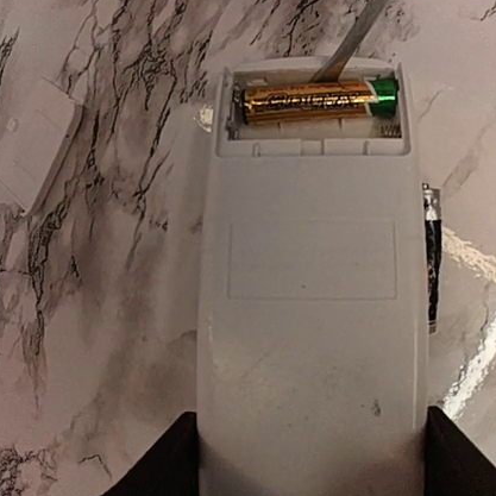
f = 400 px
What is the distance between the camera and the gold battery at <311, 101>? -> 10.5 cm
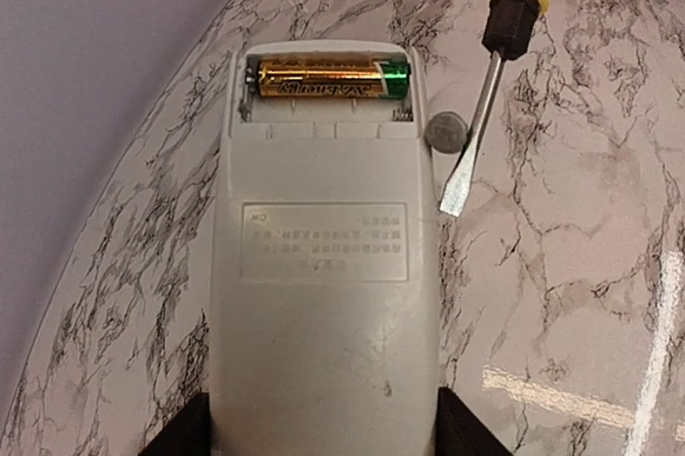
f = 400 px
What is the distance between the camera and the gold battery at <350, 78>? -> 10.4 cm
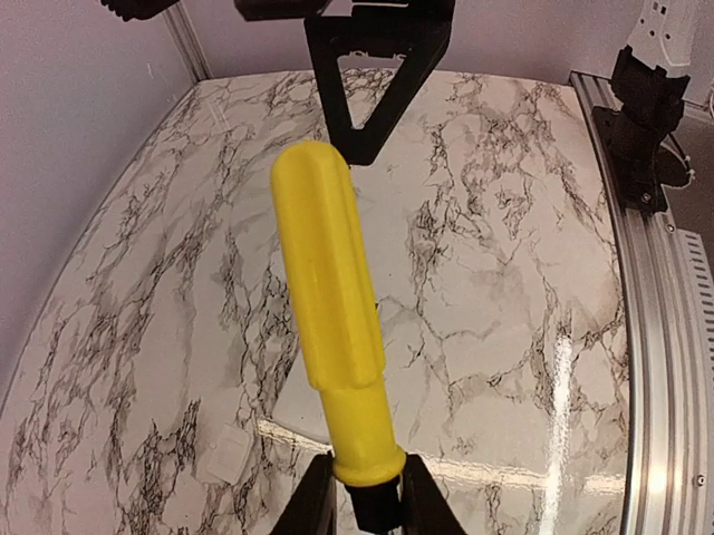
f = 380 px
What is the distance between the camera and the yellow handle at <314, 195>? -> 7.6 cm
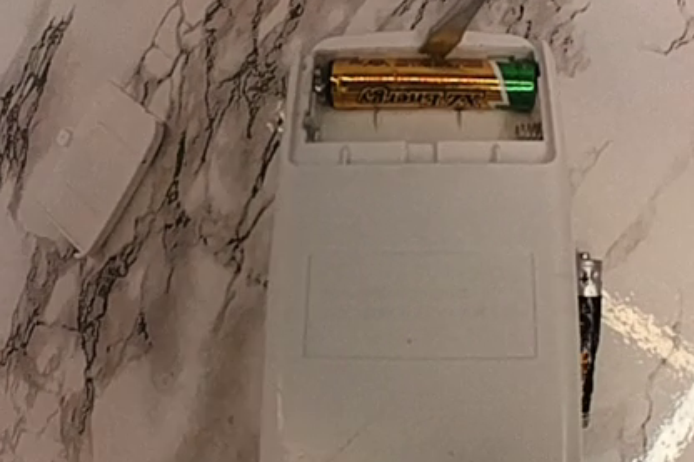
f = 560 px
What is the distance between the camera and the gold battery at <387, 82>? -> 10.7 cm
